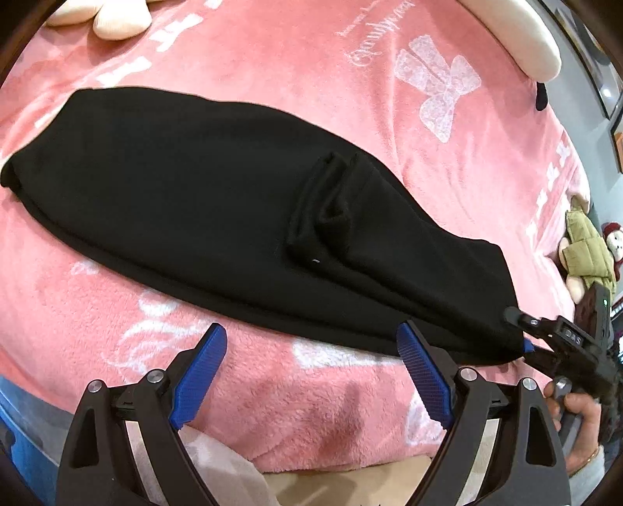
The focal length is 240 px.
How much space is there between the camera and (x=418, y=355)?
0.089 meters

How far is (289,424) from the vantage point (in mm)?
115

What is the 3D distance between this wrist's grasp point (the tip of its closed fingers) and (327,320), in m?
0.014

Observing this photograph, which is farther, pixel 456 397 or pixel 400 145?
pixel 400 145

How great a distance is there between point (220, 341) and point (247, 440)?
0.061 meters

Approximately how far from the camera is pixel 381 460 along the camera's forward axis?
12.9 cm

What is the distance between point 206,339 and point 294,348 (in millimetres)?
55

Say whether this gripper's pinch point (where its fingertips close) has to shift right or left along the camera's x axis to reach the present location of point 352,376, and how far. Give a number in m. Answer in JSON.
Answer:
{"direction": "right", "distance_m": 0.026}

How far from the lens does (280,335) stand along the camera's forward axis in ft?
0.450

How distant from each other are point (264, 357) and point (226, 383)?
0.089ft

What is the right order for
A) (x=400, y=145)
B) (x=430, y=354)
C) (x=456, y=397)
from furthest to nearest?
(x=400, y=145) → (x=430, y=354) → (x=456, y=397)

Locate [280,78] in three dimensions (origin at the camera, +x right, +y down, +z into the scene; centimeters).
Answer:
(-5.3, -32.3, 33.1)

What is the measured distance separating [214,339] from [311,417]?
73mm

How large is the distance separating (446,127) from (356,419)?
0.599m

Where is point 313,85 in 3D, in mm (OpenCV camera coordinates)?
(5, -323, 352)

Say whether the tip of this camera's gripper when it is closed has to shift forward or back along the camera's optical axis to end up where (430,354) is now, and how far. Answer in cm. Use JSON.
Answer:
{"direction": "back", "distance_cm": 4.6}

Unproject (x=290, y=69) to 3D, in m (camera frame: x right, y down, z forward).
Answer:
(-0.038, -0.353, 0.334)

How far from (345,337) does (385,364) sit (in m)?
0.040

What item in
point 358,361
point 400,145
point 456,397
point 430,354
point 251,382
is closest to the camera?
point 456,397

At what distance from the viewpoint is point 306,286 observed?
0.469 ft

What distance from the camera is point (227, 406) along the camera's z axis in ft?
0.359

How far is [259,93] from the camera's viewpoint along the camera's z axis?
0.311 metres

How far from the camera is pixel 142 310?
120 millimetres

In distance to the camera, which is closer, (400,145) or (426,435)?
(426,435)

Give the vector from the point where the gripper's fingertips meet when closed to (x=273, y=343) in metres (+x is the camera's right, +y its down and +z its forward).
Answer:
(-0.022, 0.012, 0.003)

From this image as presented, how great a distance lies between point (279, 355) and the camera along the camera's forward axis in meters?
0.130
